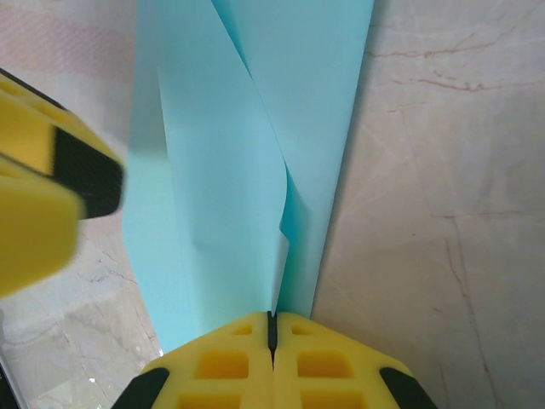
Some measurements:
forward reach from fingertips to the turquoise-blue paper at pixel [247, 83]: 2.6 cm
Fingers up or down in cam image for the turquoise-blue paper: up
